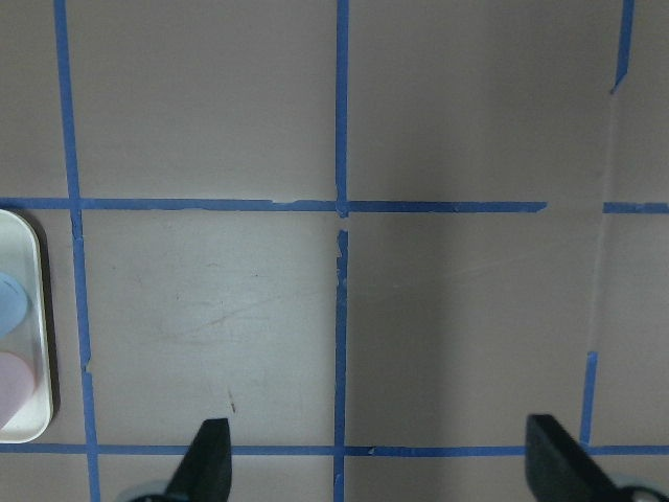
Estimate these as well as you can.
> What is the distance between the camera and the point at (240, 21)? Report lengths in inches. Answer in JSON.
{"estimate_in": 16.3}
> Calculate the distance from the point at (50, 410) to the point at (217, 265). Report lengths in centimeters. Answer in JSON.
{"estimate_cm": 21.2}
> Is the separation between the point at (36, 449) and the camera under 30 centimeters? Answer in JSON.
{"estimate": false}
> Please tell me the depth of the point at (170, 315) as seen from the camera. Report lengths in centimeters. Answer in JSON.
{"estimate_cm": 45.4}
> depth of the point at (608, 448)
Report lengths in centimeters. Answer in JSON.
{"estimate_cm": 47.8}
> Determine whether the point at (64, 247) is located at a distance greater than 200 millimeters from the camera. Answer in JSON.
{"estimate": true}
